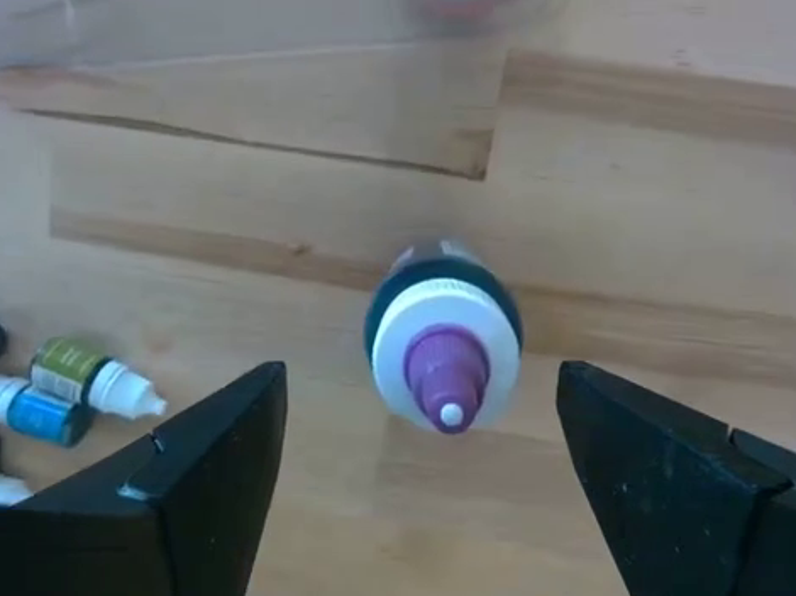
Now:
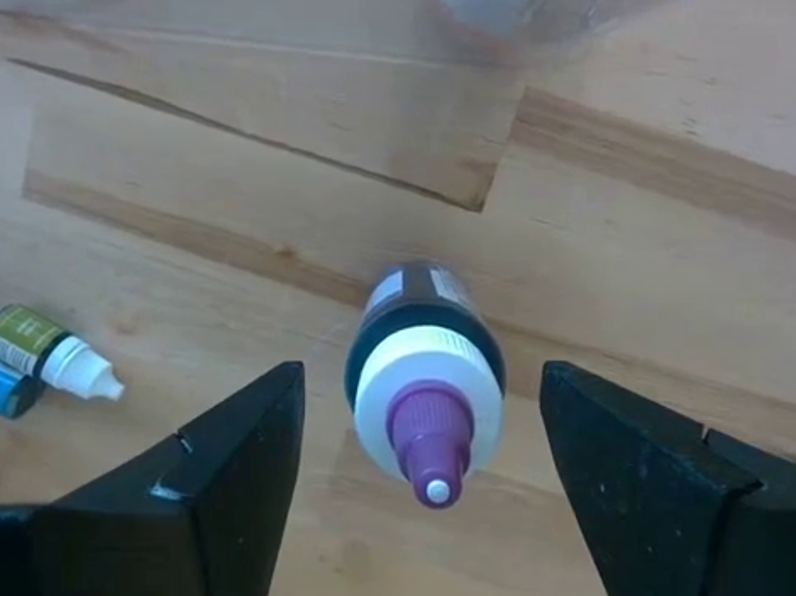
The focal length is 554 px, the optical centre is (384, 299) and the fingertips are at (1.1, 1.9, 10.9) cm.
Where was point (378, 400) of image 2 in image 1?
[393, 352]
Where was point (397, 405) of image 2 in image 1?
[411, 350]
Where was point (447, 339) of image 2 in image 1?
[455, 286]
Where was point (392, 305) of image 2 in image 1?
[400, 269]
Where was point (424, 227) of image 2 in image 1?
[429, 204]
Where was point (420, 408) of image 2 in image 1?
[432, 348]
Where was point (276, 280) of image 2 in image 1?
[296, 278]
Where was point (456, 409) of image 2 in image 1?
[470, 348]
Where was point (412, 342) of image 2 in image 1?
[420, 292]
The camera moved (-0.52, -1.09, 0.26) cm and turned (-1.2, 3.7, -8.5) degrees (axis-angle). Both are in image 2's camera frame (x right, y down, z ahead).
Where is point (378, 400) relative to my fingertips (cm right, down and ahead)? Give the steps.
Same point in image 1: (393, 352)
Lens distortion: small
Corrected for the turn = (393, 352) rotated by (1.2, -3.7, 8.5) degrees = (350, 339)
Parallax in y = 339 - 400 = -61 px
Pixels from centre = 339 - 299 = 40 px
Depth = (focal length * move down - pixels from centre * move ahead) / parallax = (554 * (-1.09) - 40 * 0.26) / (-61) = (-603.86 - 10.4) / (-61) = -614.26 / (-61) = 10.1 cm
Right of the camera = (x - centre x) * depth / focal length = (378 - 384) * 10.1 / 554 = -0.1 cm
Down from the camera = (y - centre y) * depth / focal length = (400 - 299) * 10.1 / 554 = 1.8 cm
From the fingertips = (right, down, depth) - fingertips = (-0.1, 1.8, 10.1) - (1.1, 1.9, 10.9) = (-1.2, -0.1, -0.8) cm
Would the fingertips close on that exact spot? yes
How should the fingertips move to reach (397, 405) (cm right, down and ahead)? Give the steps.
Same point in image 1: (411, 350)
Lens distortion: small
Corrected for the turn = (411, 350) rotated by (1.2, -3.7, 8.5) degrees = (368, 339)
Parallax in y = 339 - 405 = -66 px
Pixels from centre = 339 - 299 = 40 px
Depth = (focal length * move down - pixels from centre * move ahead) / parallax = (554 * (-1.09) - 40 * 0.26) / (-66) = (-603.86 - 10.4) / (-66) = -614.26 / (-66) = 9.3 cm
Right of the camera = (x - centre x) * depth / focal length = (397 - 384) * 9.3 / 554 = 0.2 cm
Down from the camera = (y - centre y) * depth / focal length = (405 - 299) * 9.3 / 554 = 1.8 cm
From the fingertips = (right, down, depth) - fingertips = (0.2, 1.8, 9.3) - (1.1, 1.9, 10.9) = (-0.9, -0.1, -1.6) cm
Would the fingertips close on that exact spot? yes
